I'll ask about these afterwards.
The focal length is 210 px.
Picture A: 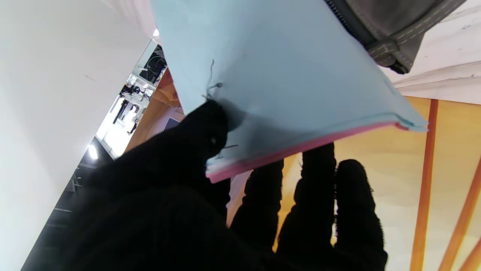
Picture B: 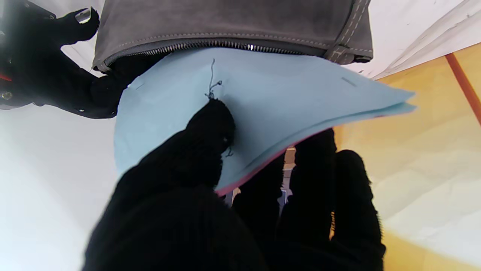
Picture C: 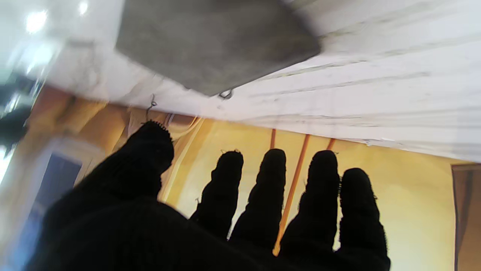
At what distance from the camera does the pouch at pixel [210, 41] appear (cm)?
23.5 cm
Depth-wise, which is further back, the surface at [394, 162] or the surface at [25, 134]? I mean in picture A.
the surface at [25, 134]
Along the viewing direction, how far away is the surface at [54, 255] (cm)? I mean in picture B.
84.8 cm
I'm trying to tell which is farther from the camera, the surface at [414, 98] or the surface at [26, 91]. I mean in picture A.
the surface at [26, 91]
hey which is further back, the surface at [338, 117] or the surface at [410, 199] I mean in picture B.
the surface at [410, 199]
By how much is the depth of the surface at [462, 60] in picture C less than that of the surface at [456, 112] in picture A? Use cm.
19.6 cm
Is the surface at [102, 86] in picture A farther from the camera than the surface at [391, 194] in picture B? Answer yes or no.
yes
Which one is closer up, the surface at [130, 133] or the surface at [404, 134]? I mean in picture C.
the surface at [404, 134]
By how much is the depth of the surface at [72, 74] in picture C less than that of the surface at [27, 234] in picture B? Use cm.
27.2 cm
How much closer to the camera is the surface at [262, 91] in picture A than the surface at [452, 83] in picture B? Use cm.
22.7 cm
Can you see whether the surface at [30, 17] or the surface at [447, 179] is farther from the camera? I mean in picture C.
the surface at [447, 179]
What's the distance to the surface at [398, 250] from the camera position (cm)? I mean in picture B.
32.7 cm
